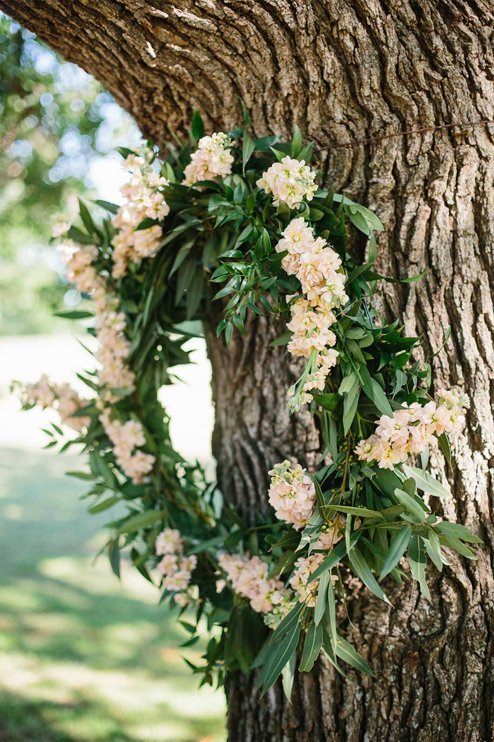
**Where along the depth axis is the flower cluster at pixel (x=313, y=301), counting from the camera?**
33in

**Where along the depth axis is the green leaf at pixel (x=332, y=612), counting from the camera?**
34in

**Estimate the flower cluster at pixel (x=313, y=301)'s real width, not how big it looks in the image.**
2in

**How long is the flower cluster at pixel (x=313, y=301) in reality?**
7in

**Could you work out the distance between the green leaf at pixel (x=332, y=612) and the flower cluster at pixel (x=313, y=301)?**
13in

